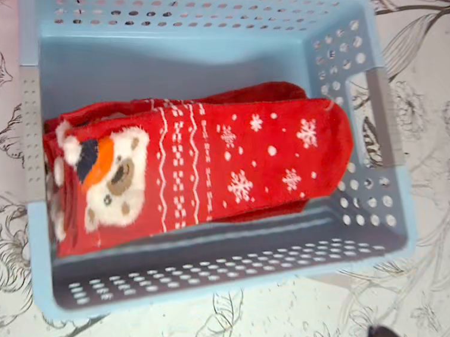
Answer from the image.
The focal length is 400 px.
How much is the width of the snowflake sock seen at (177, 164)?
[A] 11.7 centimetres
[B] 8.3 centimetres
B
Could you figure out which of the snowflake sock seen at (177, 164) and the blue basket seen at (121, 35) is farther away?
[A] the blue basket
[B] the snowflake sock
A
